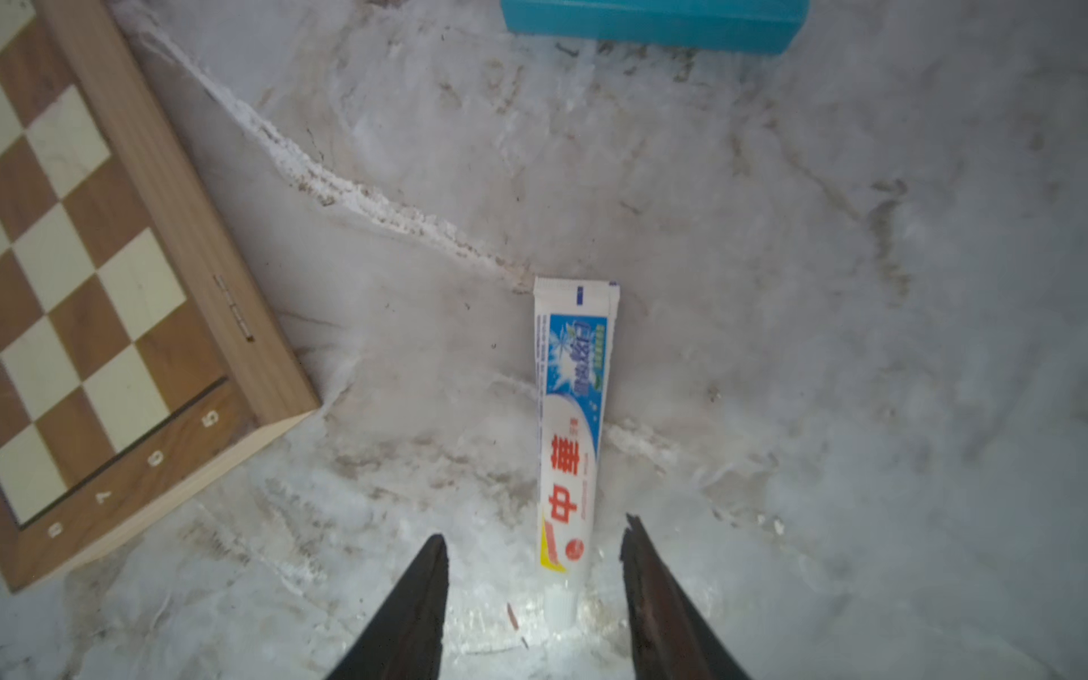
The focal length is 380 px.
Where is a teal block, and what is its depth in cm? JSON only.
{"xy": [652, 24], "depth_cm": 11.8}
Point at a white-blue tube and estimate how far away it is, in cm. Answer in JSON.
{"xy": [572, 412], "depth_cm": 12.2}
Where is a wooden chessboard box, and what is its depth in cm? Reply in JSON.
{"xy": [107, 293], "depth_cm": 12.4}
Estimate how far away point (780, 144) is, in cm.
12.2
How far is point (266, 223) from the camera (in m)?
0.148
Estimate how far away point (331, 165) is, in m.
0.143
